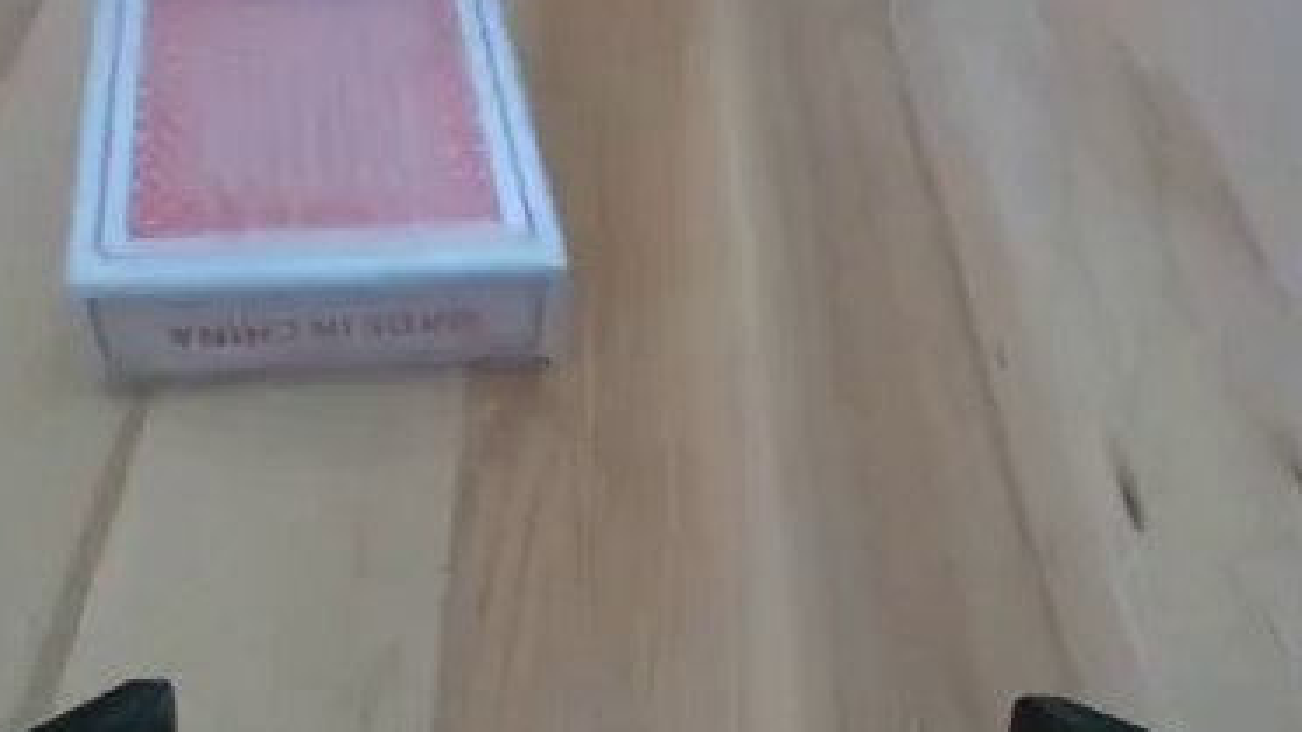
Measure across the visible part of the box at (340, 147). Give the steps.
Physical size ≈ 6.5 cm
Opposite edges: (81, 157), (532, 140)
Size in pixels = sqrt((532 - 81)^2 + (157 - 140)^2) = 451 px
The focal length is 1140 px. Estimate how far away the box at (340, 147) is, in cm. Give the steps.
Depth = focal length * physical size / size in pixels = 1140 * 6.5 / 451 = 16.4 cm
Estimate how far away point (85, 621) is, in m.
0.139
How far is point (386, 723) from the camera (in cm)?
13.3
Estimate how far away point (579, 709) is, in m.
0.135
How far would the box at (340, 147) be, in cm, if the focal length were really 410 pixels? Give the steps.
Depth = focal length * physical size / size in pixels = 410 * 6.5 / 451 = 5.9 cm
